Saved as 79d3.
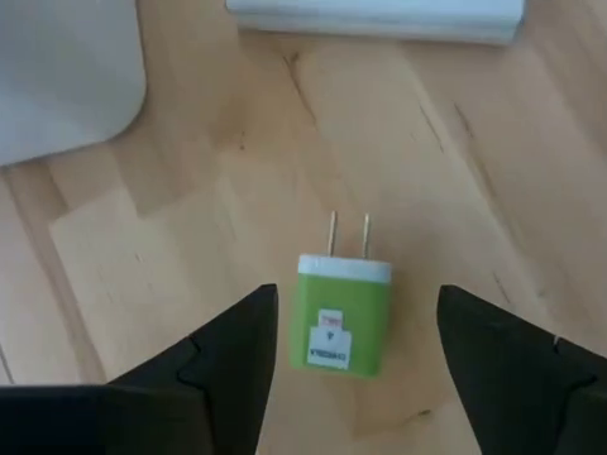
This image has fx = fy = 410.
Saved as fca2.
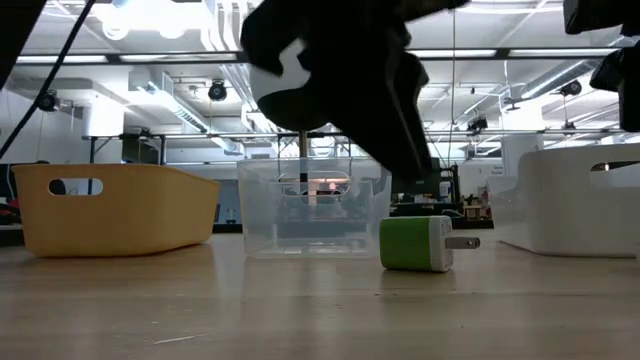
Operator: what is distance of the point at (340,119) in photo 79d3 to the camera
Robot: It's roughly 170 millimeters from the lens.
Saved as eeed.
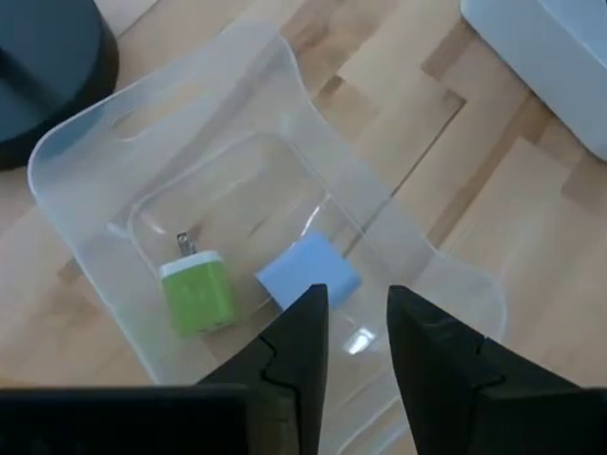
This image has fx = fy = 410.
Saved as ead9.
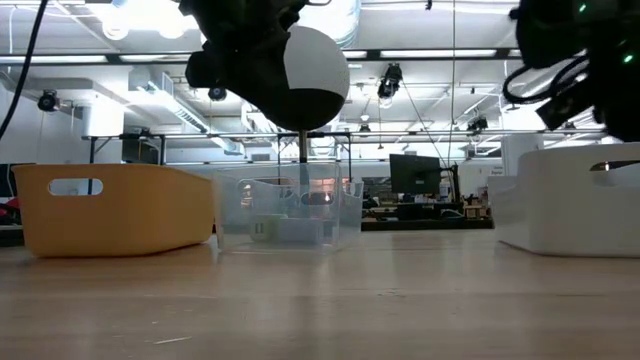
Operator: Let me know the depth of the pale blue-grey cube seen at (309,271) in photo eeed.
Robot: The camera is 224 millimeters from the pale blue-grey cube seen at (309,271) in photo eeed.
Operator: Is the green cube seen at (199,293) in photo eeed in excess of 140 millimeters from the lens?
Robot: yes
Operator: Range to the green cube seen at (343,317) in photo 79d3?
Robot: 133 millimeters or so.
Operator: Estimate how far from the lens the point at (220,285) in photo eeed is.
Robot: The point at (220,285) in photo eeed sits about 217 millimeters away.
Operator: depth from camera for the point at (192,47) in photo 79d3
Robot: Roughly 187 millimeters.
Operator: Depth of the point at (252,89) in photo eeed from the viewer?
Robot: It's about 293 millimeters away.
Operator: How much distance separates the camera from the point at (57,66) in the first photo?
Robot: Approximately 142 millimeters.
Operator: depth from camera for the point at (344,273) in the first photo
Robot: About 134 millimeters from the camera.
